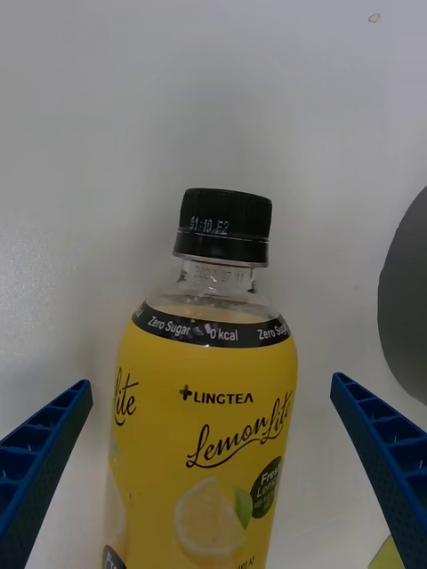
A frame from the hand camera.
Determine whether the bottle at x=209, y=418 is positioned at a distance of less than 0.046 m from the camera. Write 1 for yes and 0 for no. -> 0
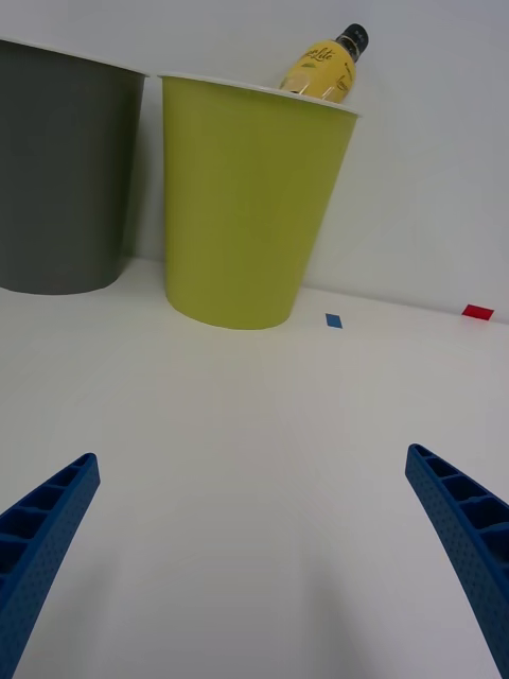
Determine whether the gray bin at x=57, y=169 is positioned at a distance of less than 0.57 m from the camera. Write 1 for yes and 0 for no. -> 1
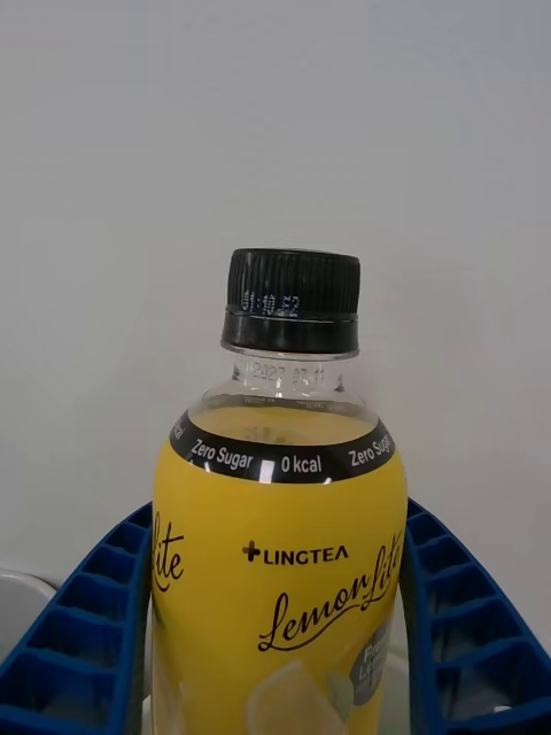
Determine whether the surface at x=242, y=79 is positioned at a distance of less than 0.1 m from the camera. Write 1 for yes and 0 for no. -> 0
